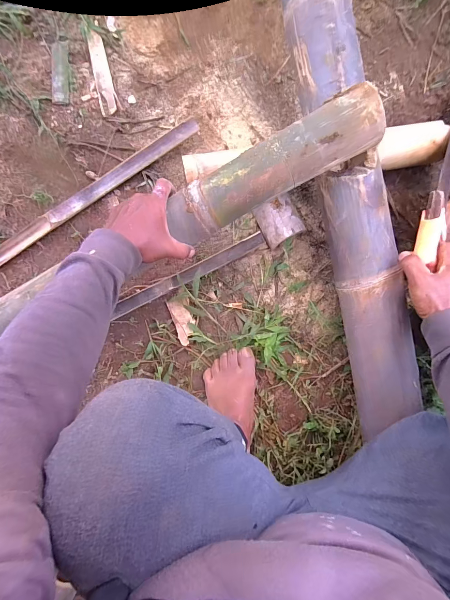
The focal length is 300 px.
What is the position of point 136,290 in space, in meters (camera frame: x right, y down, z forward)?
(-0.188, -0.020, 0.639)

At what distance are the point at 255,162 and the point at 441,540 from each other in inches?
19.89

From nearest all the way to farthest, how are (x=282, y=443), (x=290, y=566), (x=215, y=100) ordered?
(x=290, y=566)
(x=282, y=443)
(x=215, y=100)

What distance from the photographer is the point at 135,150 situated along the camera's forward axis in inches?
25.61

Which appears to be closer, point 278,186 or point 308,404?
point 278,186

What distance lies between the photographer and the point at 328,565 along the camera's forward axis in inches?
8.69

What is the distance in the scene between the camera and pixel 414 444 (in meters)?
0.417

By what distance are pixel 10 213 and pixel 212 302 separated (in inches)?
19.52

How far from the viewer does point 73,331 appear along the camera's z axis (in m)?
0.317

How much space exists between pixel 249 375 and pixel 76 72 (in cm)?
76.7

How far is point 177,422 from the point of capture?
0.811 ft

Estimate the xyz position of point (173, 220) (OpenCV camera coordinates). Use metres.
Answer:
(-0.077, -0.118, 0.442)

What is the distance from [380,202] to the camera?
0.449m

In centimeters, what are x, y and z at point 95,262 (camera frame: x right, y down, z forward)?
(-15.1, -4.4, 35.2)

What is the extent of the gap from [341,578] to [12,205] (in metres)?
0.826

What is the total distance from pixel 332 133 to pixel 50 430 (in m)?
0.443

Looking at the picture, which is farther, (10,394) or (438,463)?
(438,463)

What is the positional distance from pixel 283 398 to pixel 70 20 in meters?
0.961

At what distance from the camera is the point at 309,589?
0.199 metres

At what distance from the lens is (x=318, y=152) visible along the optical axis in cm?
38.7

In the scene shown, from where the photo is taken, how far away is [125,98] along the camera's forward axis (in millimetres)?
664

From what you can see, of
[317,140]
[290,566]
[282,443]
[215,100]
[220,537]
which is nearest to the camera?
[290,566]

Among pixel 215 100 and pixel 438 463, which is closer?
pixel 438 463
